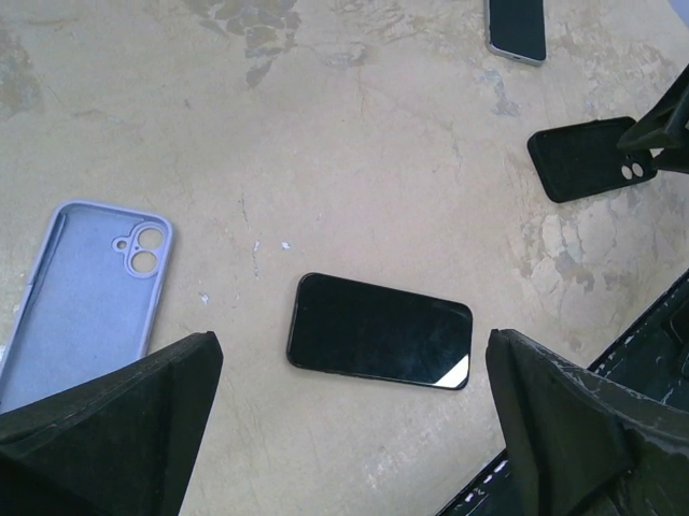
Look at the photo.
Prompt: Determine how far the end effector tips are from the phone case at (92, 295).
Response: 0.237m

